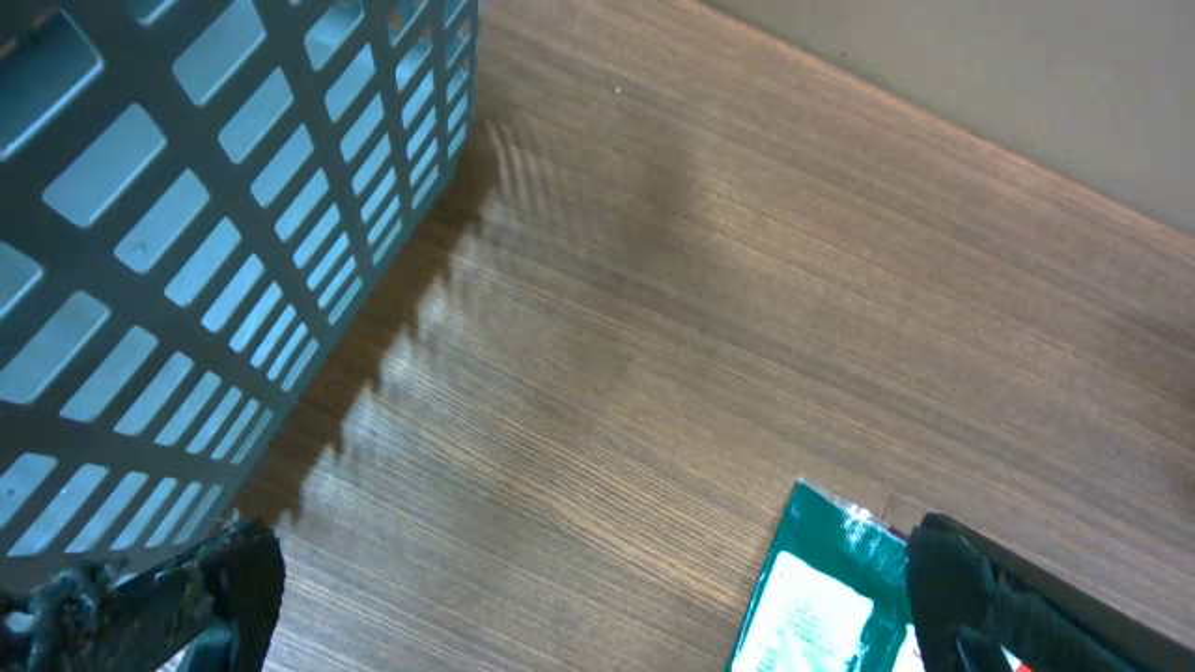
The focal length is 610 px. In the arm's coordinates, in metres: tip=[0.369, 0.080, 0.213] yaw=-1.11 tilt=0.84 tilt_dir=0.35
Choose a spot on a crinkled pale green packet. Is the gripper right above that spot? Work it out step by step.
Crinkled pale green packet: pixel (828, 618)
Spot straight below the gripper: (543, 568)
Offset right in the image ≈ 0.144 m
Offset up in the image ≈ -0.025 m
Image right, in the arm's axes = (cos(yaw), sin(yaw)) = (cos(-1.11), sin(-1.11)) = (0.445, -0.896)
Image up, in the arm's axes = (-sin(yaw), cos(yaw)) = (0.896, 0.445)
Move = offset right × image right + offset up × image up = 0.144 × (0.445, -0.896) + (-0.025) × (0.896, 0.445) = (0.042, -0.140) m
New position = tip + move = (0.369, 0.080) + (0.042, -0.140) = (0.411, -0.060) m
Distance to move = √(0.042² + (-0.140)²) = 0.146 m
Lined up (within 0.02 m)? 0.146 ≥ 0.02, so no
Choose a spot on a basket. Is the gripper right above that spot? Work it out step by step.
Basket: pixel (234, 133)
Spot straight below the gripper: (543, 568)
Offset right in the image ≈ -0.091 m
Offset up in the image ≈ 0.103 m
Image right, in the arm's axes = (cos(yaw), sin(yaw)) = (cos(-1.11), sin(-1.11)) = (0.445, -0.896)
Image up, in the arm's axes = (-sin(yaw), cos(yaw)) = (0.896, 0.445)
Move = offset right × image right + offset up × image up = -0.091 × (0.445, -0.896) + 0.103 × (0.896, 0.445) = (0.052, 0.127) m
New position = tip + move = (0.369, 0.080) + (0.052, 0.127) = (0.421, 0.207) m
Distance to move = √(0.052² + 0.127²) = 0.137 m
Lined up (within 0.02 m)? 0.137 ≥ 0.02, so no
